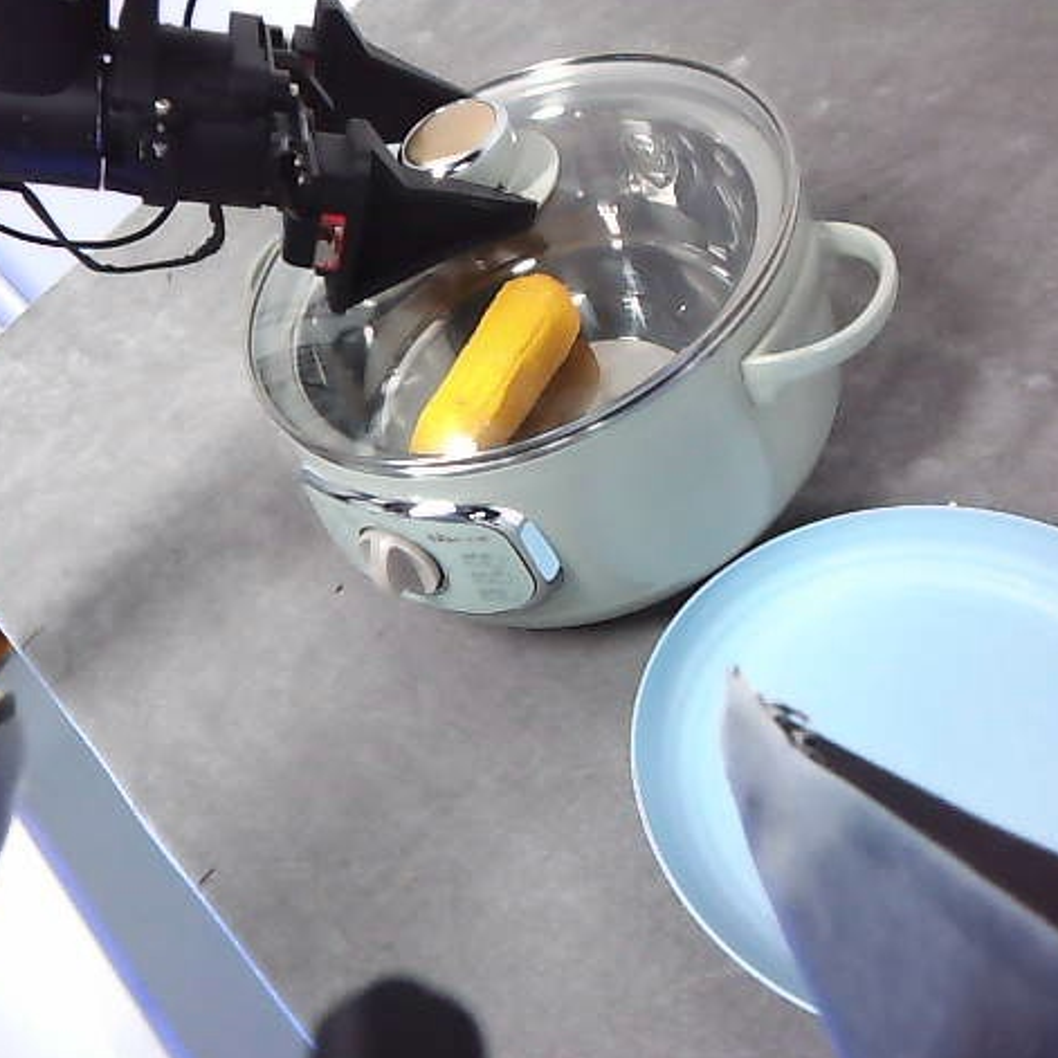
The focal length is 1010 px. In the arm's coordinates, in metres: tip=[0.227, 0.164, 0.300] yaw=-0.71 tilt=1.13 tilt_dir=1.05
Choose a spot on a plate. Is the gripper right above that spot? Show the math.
Plate: pixel (904, 733)
Where the gripper would land: below the picture
Gap right in the picture ≈ 0.104 m
Gap up in the picture ≈ 0.123 m
Picture right, in the arm's axes = (cos(yaw), sin(yaw)) = (cos(-0.71), sin(-0.71)) = (0.758, -0.652)
Picture up, in the arm's axes = (-sin(yaw), cos(yaw)) = (0.652, 0.758)
Move = gap right * picture right + gap up * picture up = 0.104 * (0.758, -0.652) + 0.123 * (0.652, 0.758) = (0.159, 0.025) m
Goal = tip + move = (0.227, 0.164) + (0.159, 0.025) = (0.386, 0.189) m
Distance to move = sqrt(0.159^2 + 0.025^2) = 0.161 m
Lined up (within 0.02 m)? 0.161 >= 0.02, so no
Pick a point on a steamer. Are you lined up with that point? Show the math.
Steamer: pixel (589, 470)
Where the gripper would land: below the picture
Gap right in the picture ≈ 0.019 m
Gap up in the picture ≈ 0.185 m
Picture right, in the arm's axes = (cos(yaw), sin(yaw)) = (cos(-0.71), sin(-0.71)) = (0.758, -0.652)
Picture up, in the arm's axes = (-sin(yaw), cos(yaw)) = (0.652, 0.758)
Move = gap right * picture right + gap up * picture up = 0.019 * (0.758, -0.652) + 0.185 * (0.652, 0.758) = (0.135, 0.128) m
Goal = tip + move = (0.227, 0.164) + (0.135, 0.128) = (0.362, 0.292) m
Distance to move = sqrt(0.135^2 + 0.128^2) = 0.186 m
Lined up (within 0.02 m)? 0.186 >= 0.02, so no
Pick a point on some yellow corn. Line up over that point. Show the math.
Yellow corn: pixel (499, 360)
Where the gripper would land: below the picture
Gap right in the picture ≈ -0.015 m
Gap up in the picture ≈ 0.294 m
Picture right, in the arm's axes = (cos(yaw), sin(yaw)) = (cos(-0.71), sin(-0.71)) = (0.758, -0.652)
Picture up, in the arm's axes = (-sin(yaw), cos(yaw)) = (0.652, 0.758)
Move = gap right * picture right + gap up * picture up = -0.015 * (0.758, -0.652) + 0.294 * (0.652, 0.758) = (0.180, 0.233) m
Goal = tip + move = (0.227, 0.164) + (0.180, 0.233) = (0.407, 0.397) m
Distance to move = sqrt(0.180^2 + 0.233^2) = 0.294 m
Already lined up (within 0.02 m)? 0.294 >= 0.02, so no
